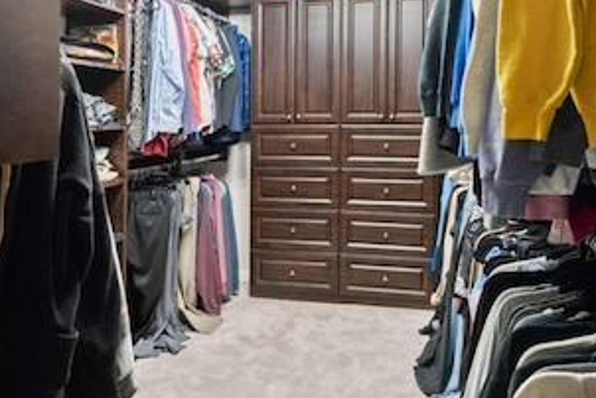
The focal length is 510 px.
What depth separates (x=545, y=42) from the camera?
27.8 inches

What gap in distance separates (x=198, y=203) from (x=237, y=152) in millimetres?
830

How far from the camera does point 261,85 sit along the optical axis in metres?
3.52

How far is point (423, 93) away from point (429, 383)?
1763 millimetres

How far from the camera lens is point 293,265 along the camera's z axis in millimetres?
3622

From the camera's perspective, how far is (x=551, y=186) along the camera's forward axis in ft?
2.70

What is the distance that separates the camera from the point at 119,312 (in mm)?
983

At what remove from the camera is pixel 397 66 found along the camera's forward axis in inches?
127

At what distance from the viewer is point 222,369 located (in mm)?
2728

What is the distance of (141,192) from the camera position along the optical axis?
3.03 metres

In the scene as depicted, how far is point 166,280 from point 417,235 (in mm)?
1585

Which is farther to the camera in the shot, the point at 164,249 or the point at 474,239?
the point at 164,249

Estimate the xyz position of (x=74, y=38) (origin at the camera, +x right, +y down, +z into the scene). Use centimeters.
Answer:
(-105, -76, 231)

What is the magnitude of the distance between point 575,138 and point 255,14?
3002mm

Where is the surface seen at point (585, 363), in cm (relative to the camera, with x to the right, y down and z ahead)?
(52, 29, 97)

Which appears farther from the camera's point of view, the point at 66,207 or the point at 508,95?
the point at 66,207

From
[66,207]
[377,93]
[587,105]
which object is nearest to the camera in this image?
[587,105]

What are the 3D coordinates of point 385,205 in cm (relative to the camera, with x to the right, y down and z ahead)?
(58, 2, 339)

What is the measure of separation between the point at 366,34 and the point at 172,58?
128 cm

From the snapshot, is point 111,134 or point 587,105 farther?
point 111,134

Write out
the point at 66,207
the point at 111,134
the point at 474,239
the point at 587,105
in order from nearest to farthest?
the point at 587,105 → the point at 66,207 → the point at 474,239 → the point at 111,134

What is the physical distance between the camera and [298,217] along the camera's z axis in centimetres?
356

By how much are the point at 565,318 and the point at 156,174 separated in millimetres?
2735
